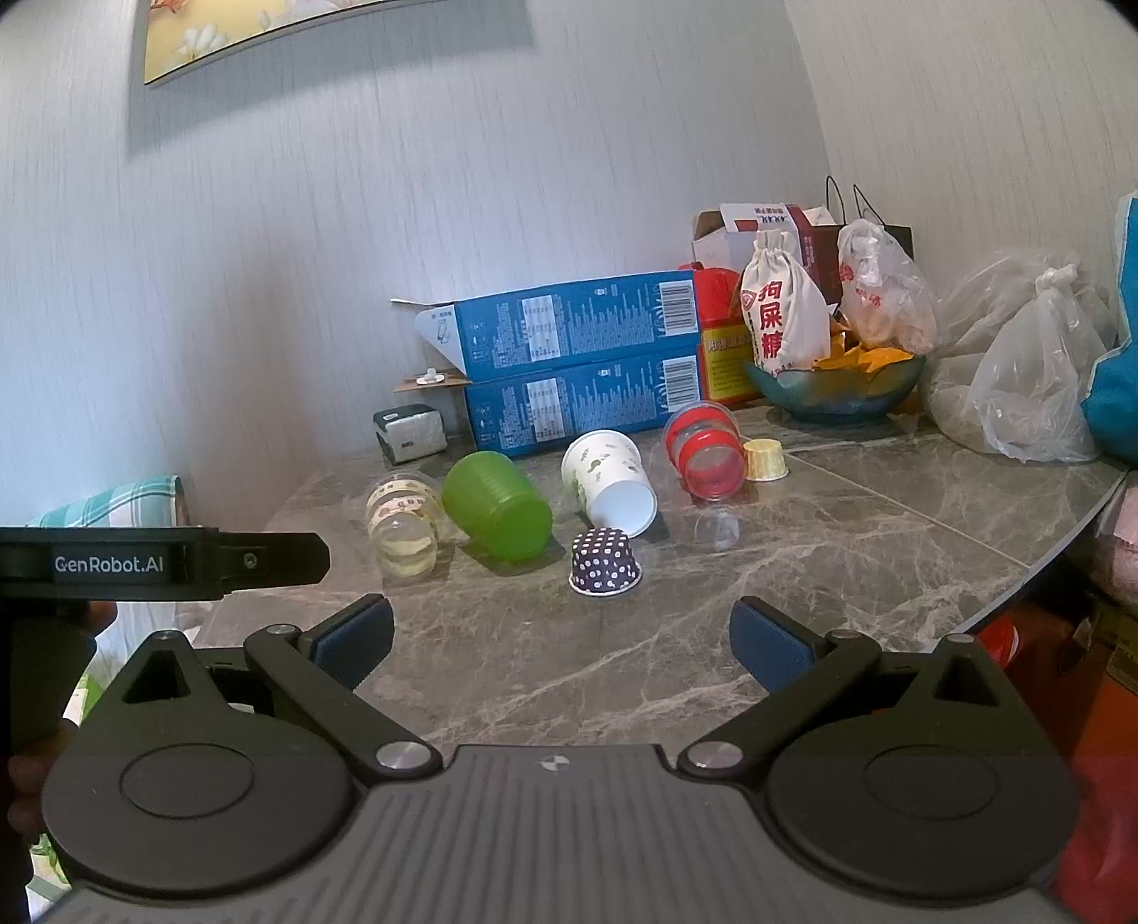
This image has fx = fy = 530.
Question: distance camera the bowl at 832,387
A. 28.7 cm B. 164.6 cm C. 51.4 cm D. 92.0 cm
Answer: C

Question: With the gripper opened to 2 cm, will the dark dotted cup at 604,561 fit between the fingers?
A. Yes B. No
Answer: B

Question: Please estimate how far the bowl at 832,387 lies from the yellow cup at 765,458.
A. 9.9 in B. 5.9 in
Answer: B

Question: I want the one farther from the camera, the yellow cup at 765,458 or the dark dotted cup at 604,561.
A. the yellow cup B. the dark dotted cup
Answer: A

